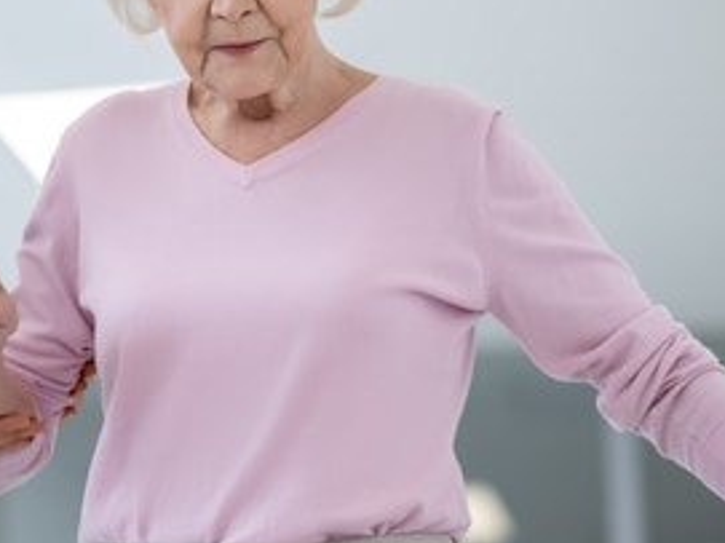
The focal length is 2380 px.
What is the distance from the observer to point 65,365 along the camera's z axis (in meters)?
2.39

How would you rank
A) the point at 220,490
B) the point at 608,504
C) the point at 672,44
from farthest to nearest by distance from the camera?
the point at 608,504
the point at 672,44
the point at 220,490

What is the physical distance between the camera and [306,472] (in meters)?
2.10

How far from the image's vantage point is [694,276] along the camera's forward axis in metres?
9.74

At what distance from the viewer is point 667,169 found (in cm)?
838

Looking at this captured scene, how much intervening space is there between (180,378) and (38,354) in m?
0.27

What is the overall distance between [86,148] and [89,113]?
6 centimetres

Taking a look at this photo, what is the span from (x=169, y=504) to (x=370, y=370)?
22 centimetres

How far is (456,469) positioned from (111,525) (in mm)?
320

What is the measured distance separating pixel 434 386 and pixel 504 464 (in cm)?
805

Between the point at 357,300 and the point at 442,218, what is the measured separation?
5.2 inches

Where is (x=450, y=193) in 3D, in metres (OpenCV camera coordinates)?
(0.08, -0.07, 2.23)

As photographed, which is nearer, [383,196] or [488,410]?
[383,196]

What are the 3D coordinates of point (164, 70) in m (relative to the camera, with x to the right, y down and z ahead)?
(-0.62, -0.63, 7.38)

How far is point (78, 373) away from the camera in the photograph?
2427 mm

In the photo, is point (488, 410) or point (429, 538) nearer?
point (429, 538)

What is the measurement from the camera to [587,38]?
7234 mm

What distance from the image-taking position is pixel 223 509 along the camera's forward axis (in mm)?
2102

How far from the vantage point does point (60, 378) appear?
2400mm

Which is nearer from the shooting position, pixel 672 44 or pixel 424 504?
pixel 424 504

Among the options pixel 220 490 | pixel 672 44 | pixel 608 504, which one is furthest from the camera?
pixel 608 504

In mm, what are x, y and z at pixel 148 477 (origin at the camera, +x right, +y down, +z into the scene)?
(-194, 187, 2154)

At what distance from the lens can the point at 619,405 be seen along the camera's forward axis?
228 centimetres
